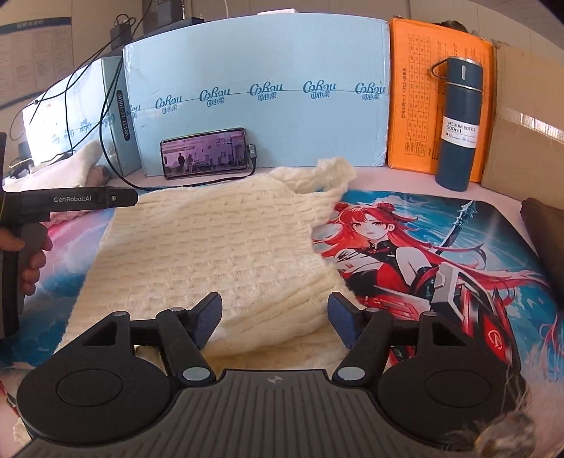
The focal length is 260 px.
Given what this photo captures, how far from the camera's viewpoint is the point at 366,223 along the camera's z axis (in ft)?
0.960

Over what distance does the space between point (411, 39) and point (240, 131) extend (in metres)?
0.354

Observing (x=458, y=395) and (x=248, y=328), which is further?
(x=248, y=328)

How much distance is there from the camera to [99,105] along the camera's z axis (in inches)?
16.49

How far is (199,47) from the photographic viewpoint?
0.350 metres

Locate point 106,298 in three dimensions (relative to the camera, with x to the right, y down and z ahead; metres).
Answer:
(-0.145, 0.056, 0.190)

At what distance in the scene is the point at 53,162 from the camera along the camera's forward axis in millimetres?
452

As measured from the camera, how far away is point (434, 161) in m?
0.420

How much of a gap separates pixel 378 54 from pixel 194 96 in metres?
0.326

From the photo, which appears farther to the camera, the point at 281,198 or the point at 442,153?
the point at 442,153

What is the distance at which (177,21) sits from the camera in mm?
373

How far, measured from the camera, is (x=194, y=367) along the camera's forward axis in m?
0.059

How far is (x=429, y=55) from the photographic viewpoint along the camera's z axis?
12.48 inches

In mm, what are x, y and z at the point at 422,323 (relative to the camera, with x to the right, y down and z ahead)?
(51, 31, 76)

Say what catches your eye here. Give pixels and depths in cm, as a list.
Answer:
- blue vacuum bottle (458, 123): 31.5 cm
- orange box (423, 99): 36.7 cm
- cream knitted sweater (219, 247): 24.3 cm
- printed desk mat (441, 247): 24.7 cm

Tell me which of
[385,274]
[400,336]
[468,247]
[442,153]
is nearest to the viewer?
[400,336]

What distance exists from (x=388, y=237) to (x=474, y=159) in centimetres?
31.7

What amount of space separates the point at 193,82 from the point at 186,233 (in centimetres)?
29.3
